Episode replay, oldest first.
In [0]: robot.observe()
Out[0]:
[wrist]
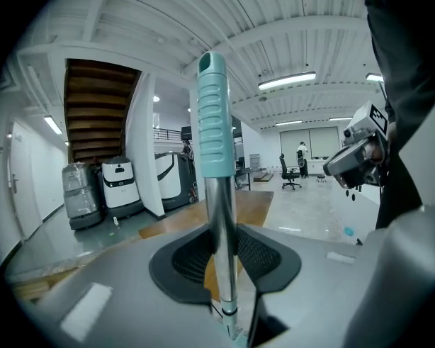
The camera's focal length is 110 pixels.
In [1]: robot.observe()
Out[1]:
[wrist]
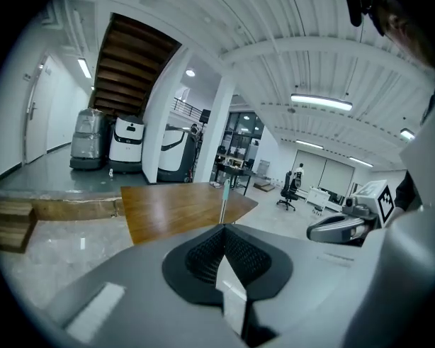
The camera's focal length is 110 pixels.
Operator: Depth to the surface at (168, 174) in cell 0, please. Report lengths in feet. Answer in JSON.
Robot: {"answer_ft": 5.9}
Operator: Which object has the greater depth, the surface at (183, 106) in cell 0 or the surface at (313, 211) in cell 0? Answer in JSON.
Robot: {"answer": "surface at (183, 106) in cell 0"}
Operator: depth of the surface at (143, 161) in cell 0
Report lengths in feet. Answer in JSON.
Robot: {"answer_ft": 4.8}
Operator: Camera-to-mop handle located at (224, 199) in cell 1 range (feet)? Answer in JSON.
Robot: {"answer_ft": 1.7}
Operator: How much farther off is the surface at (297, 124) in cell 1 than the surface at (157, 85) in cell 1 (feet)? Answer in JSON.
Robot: {"answer_ft": 3.5}
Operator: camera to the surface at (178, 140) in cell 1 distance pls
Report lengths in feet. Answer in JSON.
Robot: {"answer_ft": 6.1}
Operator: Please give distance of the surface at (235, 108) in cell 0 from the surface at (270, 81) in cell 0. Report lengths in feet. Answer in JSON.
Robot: {"answer_ft": 5.1}
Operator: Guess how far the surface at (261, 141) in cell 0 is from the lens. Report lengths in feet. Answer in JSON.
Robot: {"answer_ft": 18.4}
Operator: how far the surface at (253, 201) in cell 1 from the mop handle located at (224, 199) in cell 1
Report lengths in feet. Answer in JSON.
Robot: {"answer_ft": 2.1}
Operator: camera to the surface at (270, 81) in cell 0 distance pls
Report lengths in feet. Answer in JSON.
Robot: {"answer_ft": 5.0}
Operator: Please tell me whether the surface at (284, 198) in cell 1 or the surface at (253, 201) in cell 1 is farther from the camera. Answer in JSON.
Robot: {"answer": "surface at (284, 198) in cell 1"}
